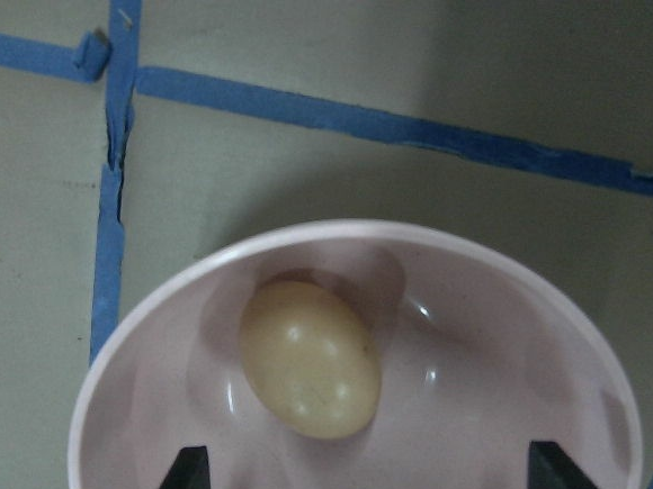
the bowl near 494,364 depth (from camera):
0.179 m.
the egg near 312,368 width across:
0.056 m.
depth reading for the egg near 312,368:
0.169 m.
